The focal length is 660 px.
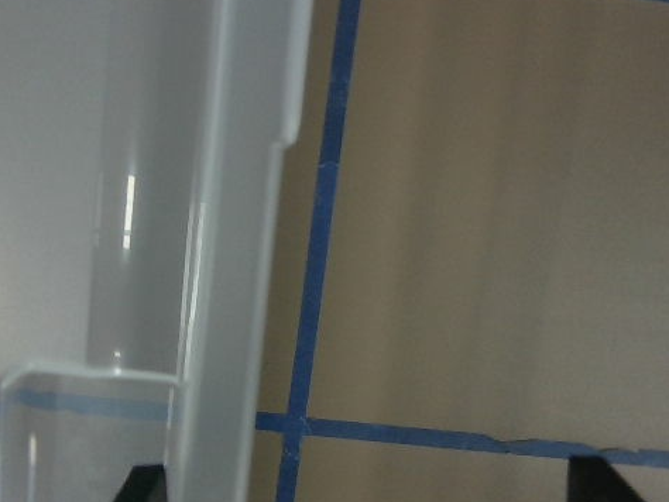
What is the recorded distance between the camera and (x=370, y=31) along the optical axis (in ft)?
1.020

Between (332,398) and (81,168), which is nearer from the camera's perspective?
(81,168)

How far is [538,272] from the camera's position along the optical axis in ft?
1.119

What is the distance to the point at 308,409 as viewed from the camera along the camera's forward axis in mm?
345

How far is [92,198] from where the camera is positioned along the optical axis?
0.315 metres

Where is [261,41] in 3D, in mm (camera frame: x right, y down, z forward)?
(-34, -99, 308)

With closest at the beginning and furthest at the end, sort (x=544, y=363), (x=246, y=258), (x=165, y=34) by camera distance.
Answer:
(x=165, y=34) → (x=246, y=258) → (x=544, y=363)

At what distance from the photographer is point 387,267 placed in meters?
0.334

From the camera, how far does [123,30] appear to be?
0.301 metres

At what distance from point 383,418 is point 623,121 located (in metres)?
0.194

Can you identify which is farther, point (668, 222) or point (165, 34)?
point (668, 222)

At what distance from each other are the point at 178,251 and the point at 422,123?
13.6 cm

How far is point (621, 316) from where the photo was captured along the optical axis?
1.147ft

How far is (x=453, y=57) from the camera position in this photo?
31.6 cm

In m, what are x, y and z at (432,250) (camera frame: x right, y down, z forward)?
(0.050, 0.000, 0.334)

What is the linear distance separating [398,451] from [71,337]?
0.591 feet

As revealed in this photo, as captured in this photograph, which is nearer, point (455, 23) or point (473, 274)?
point (455, 23)

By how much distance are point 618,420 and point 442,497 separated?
0.104 metres

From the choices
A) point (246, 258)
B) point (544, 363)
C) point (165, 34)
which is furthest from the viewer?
point (544, 363)

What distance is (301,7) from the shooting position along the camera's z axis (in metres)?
0.306

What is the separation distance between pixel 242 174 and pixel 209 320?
7.6 centimetres

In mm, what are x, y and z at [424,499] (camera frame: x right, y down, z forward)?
(49, 135, 360)

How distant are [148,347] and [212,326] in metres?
0.034
